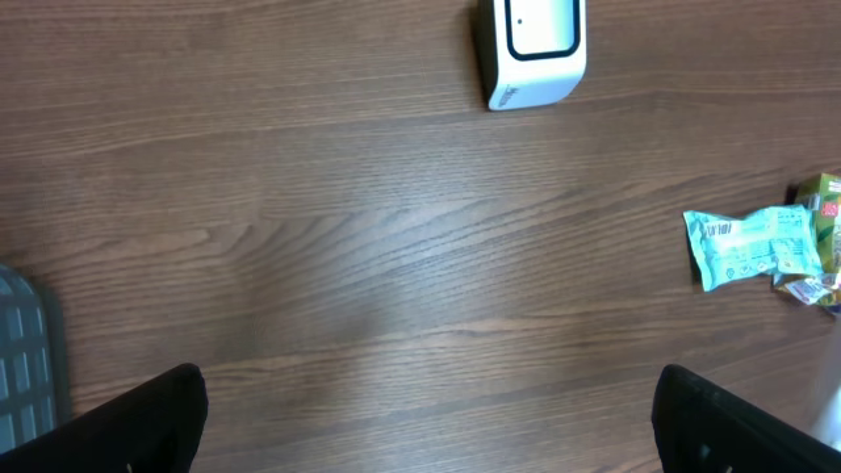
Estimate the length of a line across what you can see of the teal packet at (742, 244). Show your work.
Real span ≈ 13.9 cm
Opposite edges: (693, 252), (814, 234)
Apparent span = √((814 − 693)² + (252 − 234)²) = 122 px
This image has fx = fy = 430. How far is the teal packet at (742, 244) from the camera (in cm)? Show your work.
Distance from the camera = focal length × real span / apparent span = 430 × 13.9 / 122 = 49.0 cm
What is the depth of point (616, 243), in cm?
45.2
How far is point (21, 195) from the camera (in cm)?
36.7
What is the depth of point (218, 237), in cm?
39.0
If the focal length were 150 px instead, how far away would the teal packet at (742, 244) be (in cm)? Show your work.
Distance from the camera = focal length × real span / apparent span = 150 × 13.9 / 122 = 17.1 cm
